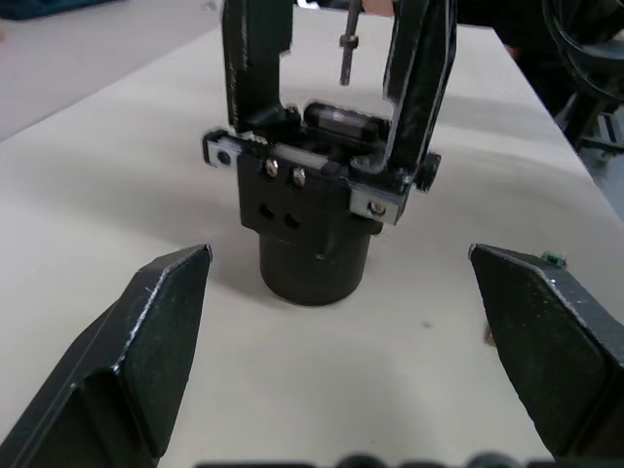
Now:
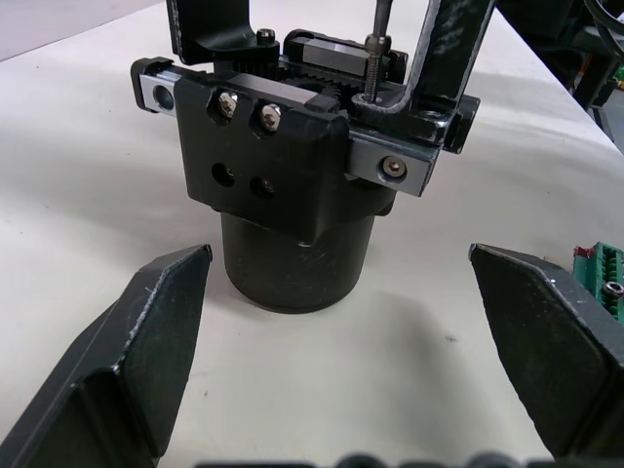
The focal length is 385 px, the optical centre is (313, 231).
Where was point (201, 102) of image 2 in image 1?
[254, 168]
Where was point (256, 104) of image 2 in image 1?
[290, 170]
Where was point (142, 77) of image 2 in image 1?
[210, 144]
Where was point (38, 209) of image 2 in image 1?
[118, 229]
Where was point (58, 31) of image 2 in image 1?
[109, 73]
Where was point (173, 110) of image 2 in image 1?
[231, 168]
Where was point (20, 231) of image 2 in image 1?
[108, 246]
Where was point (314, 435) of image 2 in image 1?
[327, 387]
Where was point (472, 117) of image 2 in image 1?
[435, 168]
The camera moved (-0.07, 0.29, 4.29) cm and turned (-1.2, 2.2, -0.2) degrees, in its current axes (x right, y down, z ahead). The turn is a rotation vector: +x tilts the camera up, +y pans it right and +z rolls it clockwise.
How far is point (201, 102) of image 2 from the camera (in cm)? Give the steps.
In image 1: (254, 168)
Lens distortion: small
Without the rotation = (254, 168) rotated by (1.2, -2.2, 0.2) degrees = (239, 159)
Disparity in y = 159 − 102 = 57 px
Pixels from centre = 159 − 231 = -72 px
Depth = (focal length × move down − pixels from centre × move ahead) / disparity = (385 × 0.29 − (-72) × 4.29) / 57 = (111.65 − (-308.88)) / 57 = 420.53 / 57 = 7.4 cm
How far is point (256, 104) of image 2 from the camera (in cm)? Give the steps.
In image 1: (290, 170)
Lens distortion: small
Without the rotation = (290, 170) rotated by (1.2, -2.2, 0.2) degrees = (275, 161)
Disparity in y = 161 − 104 = 57 px
Pixels from centre = 161 − 231 = -70 px
Depth = (focal length × move down − pixels from centre × move ahead) / disparity = (385 × 0.29 − (-70) × 4.29) / 57 = (111.65 − (-300.3)) / 57 = 411.95 / 57 = 7.2 cm
